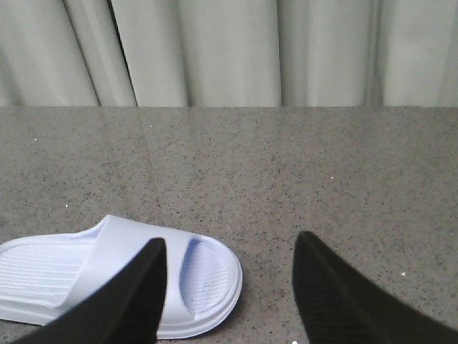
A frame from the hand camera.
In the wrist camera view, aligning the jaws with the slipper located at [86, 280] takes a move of one hundred eight millimetres left and one hundred three millimetres down.
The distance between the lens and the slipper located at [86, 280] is two hundred sixty-four millimetres.
